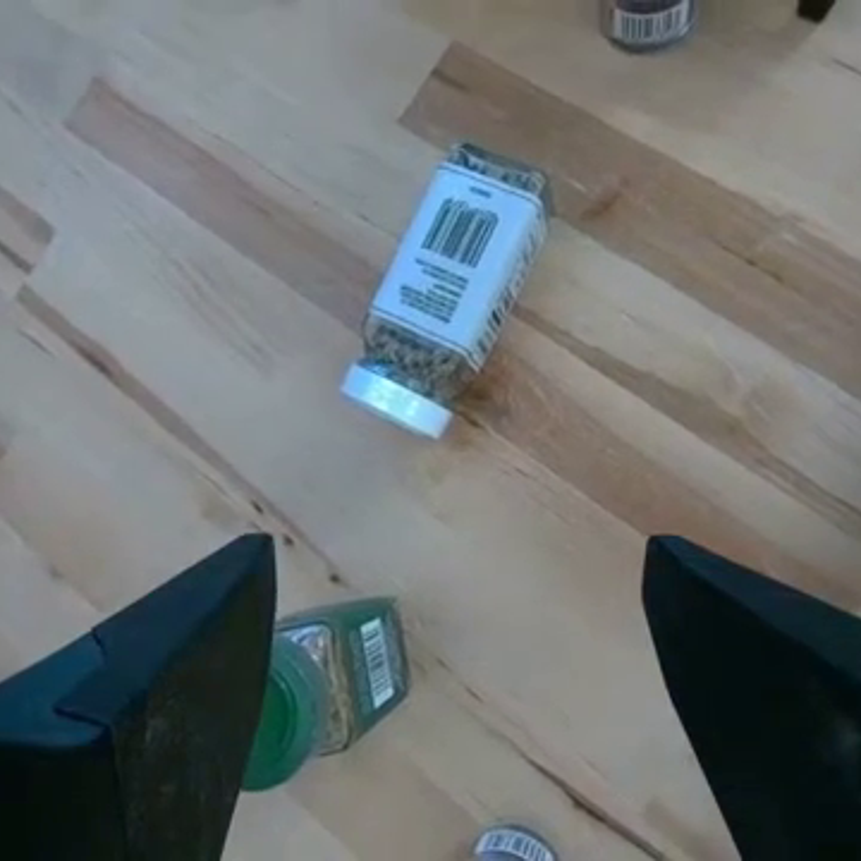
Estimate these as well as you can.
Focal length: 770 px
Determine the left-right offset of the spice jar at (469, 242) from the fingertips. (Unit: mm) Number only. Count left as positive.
-18

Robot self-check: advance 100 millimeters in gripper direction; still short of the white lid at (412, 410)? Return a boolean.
True

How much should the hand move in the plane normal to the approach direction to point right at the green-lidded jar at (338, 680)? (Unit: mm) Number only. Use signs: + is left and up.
(+28, -104)

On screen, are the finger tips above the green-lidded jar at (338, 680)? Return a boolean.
True

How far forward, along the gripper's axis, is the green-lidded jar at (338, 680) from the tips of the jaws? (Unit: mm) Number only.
106

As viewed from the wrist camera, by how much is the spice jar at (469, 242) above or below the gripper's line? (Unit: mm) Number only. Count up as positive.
+21

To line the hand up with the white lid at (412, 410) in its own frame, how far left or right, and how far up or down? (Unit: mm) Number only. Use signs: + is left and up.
(+3, -38)

